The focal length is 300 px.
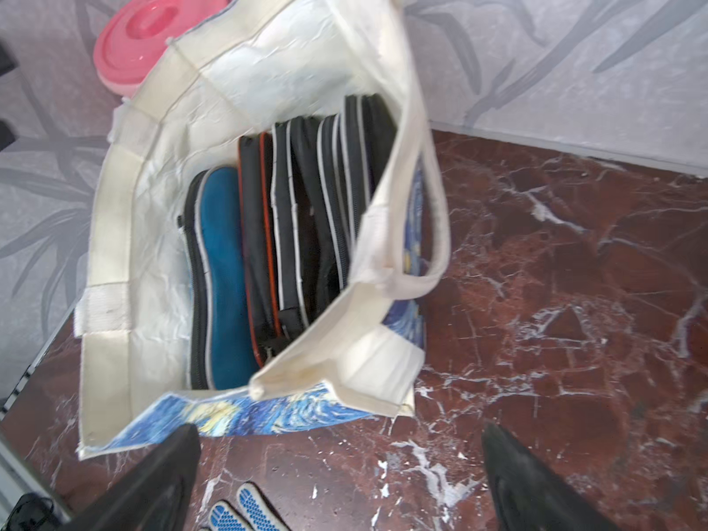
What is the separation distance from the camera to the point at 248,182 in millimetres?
312

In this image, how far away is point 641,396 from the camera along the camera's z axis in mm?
338

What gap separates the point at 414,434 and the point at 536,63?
46.5 centimetres

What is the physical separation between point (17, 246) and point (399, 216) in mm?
677

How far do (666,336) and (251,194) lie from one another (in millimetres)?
481

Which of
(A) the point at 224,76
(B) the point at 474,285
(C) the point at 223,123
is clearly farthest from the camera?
(B) the point at 474,285

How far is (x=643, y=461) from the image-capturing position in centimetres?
31.9

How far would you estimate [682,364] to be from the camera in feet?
1.125

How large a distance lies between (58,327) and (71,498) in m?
0.315

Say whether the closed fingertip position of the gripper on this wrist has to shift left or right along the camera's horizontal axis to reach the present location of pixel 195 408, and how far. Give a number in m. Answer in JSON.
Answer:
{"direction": "left", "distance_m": 0.089}

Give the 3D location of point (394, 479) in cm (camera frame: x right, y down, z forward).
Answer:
(4.5, 23.1, 34.7)

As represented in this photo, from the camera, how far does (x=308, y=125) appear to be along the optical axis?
13.01 inches

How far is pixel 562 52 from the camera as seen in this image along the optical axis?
1.252 feet

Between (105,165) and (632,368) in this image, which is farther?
(632,368)

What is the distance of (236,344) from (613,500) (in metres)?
0.399

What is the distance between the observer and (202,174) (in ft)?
1.009

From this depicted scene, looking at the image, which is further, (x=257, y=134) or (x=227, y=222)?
(x=257, y=134)

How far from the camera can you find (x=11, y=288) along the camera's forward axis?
48.3 centimetres

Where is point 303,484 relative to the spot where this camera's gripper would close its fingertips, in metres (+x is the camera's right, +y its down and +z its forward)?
(-0.058, 0.198, 0.264)

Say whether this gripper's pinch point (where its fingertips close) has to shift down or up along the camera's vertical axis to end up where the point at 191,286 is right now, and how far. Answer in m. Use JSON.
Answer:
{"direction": "up", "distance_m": 0.034}

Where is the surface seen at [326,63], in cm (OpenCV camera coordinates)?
(-2.9, -19.2, 30.4)

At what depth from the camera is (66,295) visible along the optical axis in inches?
22.08

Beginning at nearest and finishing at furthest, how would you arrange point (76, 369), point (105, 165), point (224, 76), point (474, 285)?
point (105, 165) < point (224, 76) < point (474, 285) < point (76, 369)

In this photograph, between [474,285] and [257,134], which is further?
[474,285]

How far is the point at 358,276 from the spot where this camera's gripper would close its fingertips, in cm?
6.7

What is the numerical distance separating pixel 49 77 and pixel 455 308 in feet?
2.330

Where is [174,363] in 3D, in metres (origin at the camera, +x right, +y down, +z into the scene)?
(-0.153, 0.077, 0.244)
